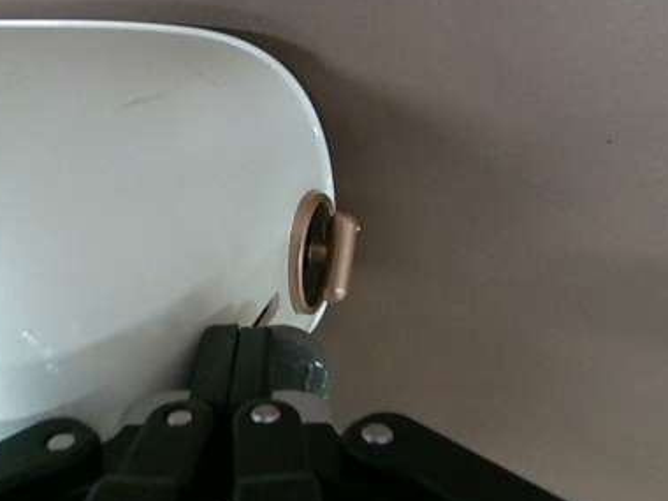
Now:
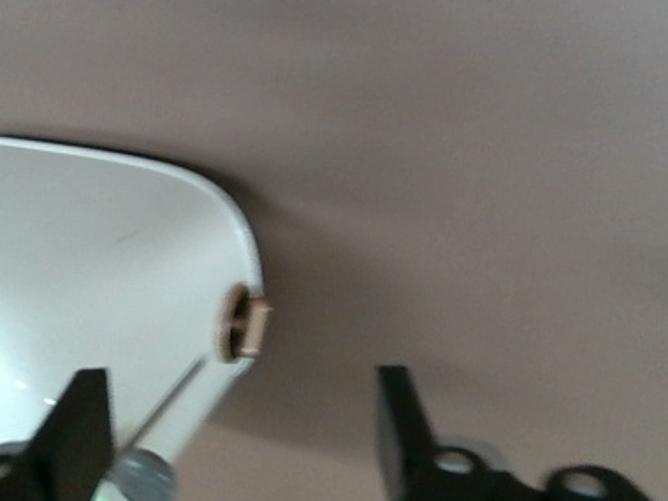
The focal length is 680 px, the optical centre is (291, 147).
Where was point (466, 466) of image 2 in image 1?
on the gripper
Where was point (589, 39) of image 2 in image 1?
out of view
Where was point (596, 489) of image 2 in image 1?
on the gripper
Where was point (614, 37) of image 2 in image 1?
out of view
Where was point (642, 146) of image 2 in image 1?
out of view
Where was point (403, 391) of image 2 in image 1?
on the gripper
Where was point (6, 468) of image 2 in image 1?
on the gripper
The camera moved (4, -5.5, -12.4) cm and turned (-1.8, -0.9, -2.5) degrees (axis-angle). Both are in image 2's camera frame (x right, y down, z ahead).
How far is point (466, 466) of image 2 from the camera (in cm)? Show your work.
Match in image 1: it moves with the camera, so can't triangulate
Estimated depth ≈ 10.1 cm
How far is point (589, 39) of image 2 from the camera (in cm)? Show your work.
Match in image 1: out of view, so can't triangulate
Estimated depth ≈ 28.3 cm
